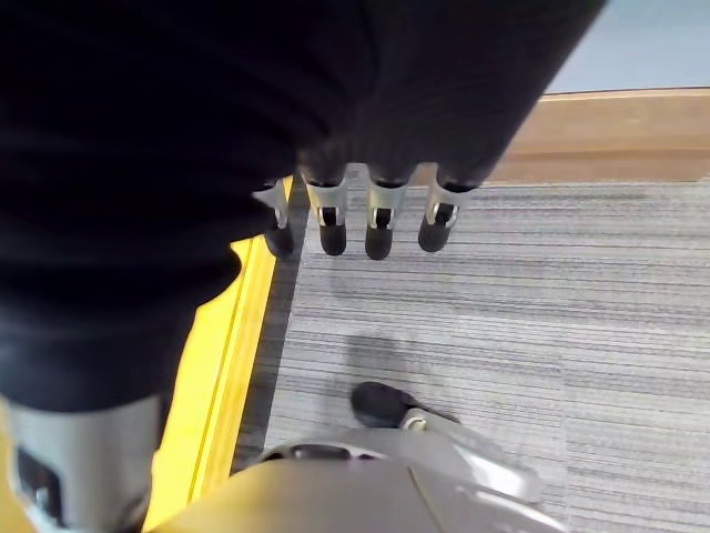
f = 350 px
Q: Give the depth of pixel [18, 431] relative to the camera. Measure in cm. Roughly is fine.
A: 8
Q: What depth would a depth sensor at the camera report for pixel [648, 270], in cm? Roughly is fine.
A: 60
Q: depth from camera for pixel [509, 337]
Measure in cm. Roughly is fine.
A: 61
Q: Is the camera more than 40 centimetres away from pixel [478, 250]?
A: yes
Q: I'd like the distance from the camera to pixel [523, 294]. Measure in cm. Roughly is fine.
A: 63
